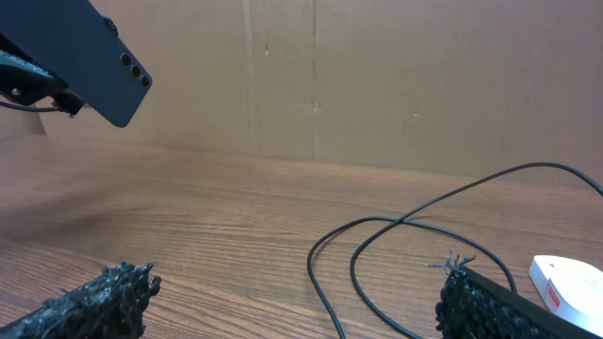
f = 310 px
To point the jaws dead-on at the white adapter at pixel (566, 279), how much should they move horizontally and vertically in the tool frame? Shift 26.8 centimeters right and 15.6 centimeters down.
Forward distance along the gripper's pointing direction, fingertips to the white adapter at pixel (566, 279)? Around 16.1 centimeters to go.
